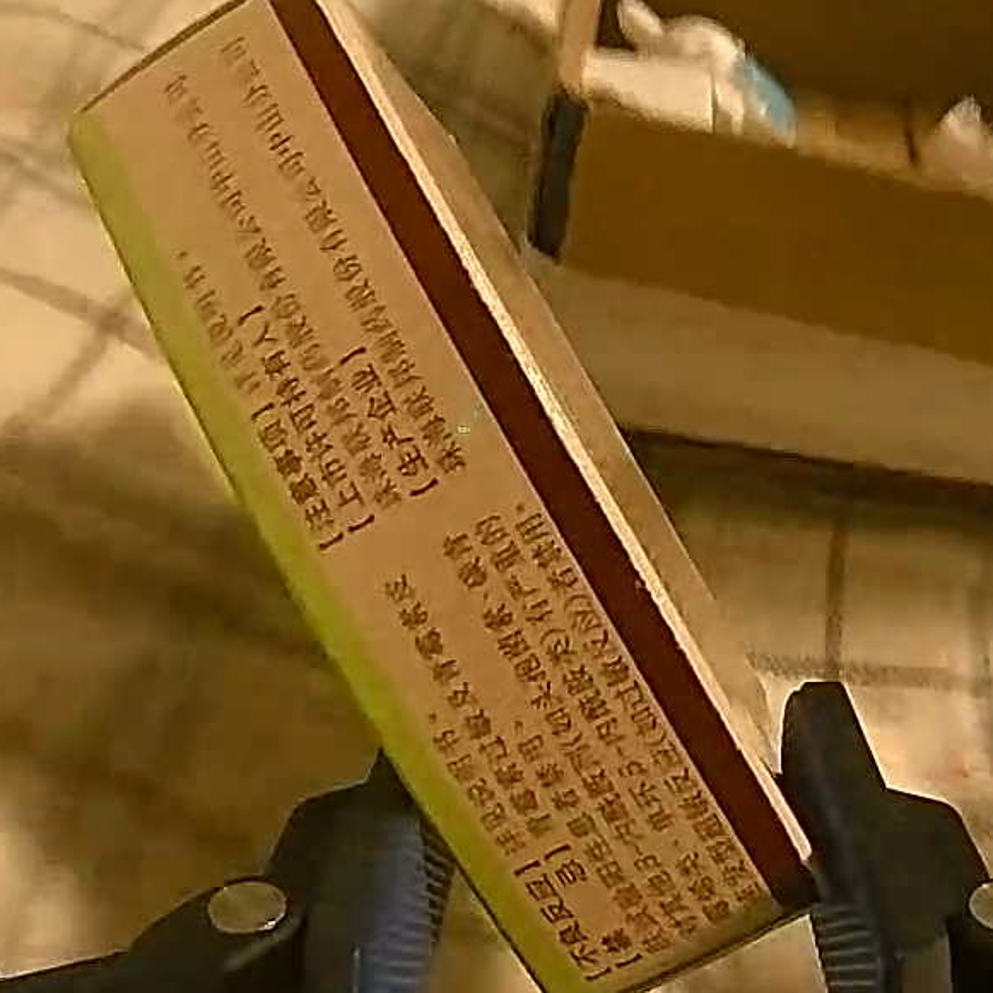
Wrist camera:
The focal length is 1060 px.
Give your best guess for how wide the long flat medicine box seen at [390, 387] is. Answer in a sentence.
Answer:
Measured across, the long flat medicine box seen at [390, 387] comes to 2.9 cm.
